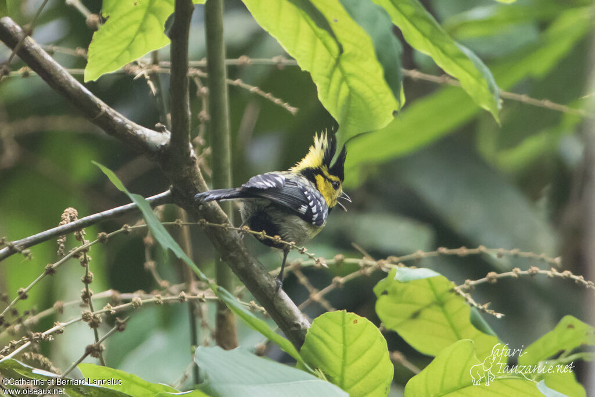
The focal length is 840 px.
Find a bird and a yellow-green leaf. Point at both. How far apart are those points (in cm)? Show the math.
Bird: pixel (291, 197), depth ~ 67.5 cm
Yellow-green leaf: pixel (427, 312), depth ~ 62.9 cm
Gap across the image ~ 13.3 cm
Depth gap = 67.5 - 62.9 = 4.6 cm
Straight-line distance = sqrt(gap across the image**2 + depth gap**2) = sqrt(13.3**2 + 4.6**2) = 14.1 cm
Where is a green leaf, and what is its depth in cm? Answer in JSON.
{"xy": [182, 256], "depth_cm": 48.1}
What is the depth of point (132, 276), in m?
0.82
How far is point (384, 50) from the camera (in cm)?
51.9
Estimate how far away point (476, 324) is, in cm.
62.8
